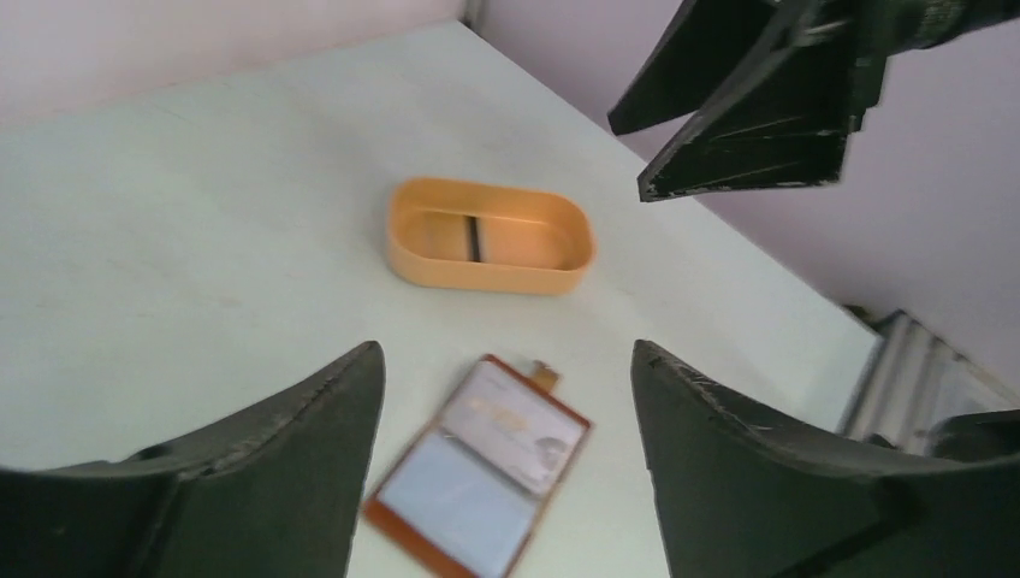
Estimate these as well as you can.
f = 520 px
Query: If someone claimed the orange tray near (482, 237) is smaller than the pale credit card near (504, 422), would they be in error?
Result: Yes
Query: When carrying the orange tray near (482, 237) past obstacles, does the arm need less clearance than with the pale credit card near (504, 422)?
Result: No
